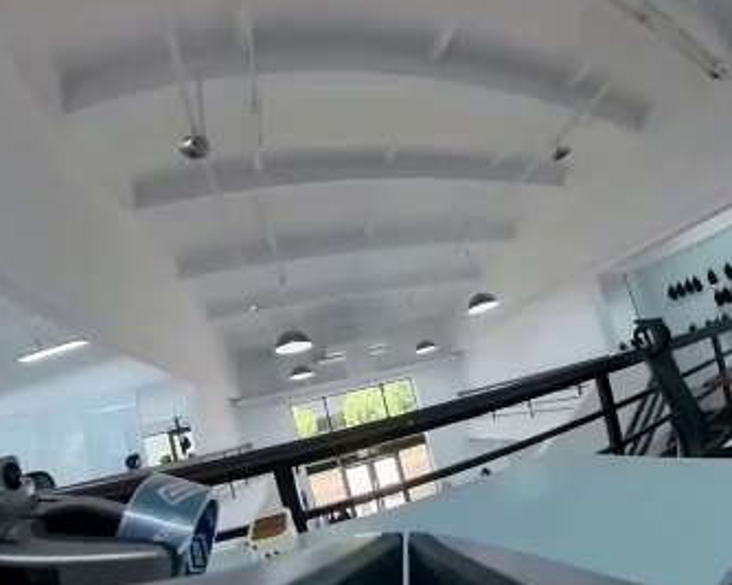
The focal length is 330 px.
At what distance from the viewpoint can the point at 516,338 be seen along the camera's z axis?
5.97 meters

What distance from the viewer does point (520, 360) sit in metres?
5.79

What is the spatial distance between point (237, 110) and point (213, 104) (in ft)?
0.75

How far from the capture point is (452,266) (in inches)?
244.84

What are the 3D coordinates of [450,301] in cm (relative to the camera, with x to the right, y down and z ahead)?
(168.7, 14.8, 654.9)

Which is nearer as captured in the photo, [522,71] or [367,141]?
[522,71]

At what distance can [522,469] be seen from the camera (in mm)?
907

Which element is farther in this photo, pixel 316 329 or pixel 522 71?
pixel 316 329

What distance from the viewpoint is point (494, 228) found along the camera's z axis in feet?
18.71

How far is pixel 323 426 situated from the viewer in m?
5.73

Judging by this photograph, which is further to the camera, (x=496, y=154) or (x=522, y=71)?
(x=496, y=154)

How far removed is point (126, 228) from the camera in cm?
358.8

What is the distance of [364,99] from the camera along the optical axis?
3226 mm

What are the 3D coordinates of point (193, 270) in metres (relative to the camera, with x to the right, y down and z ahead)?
(-2.489, -0.381, 4.675)

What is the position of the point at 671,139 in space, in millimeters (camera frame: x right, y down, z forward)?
(3694, -2155, 3135)

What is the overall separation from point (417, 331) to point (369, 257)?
188.8cm

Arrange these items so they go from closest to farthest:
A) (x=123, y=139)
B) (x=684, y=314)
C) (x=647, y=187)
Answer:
(x=123, y=139)
(x=647, y=187)
(x=684, y=314)

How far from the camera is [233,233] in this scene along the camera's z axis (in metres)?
4.43

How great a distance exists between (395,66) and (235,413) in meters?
6.00

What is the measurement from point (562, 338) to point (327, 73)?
205.09 inches

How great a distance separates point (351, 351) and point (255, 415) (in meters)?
2.22

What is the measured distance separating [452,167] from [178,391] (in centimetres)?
540.7

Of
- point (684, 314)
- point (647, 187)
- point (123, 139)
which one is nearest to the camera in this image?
point (123, 139)
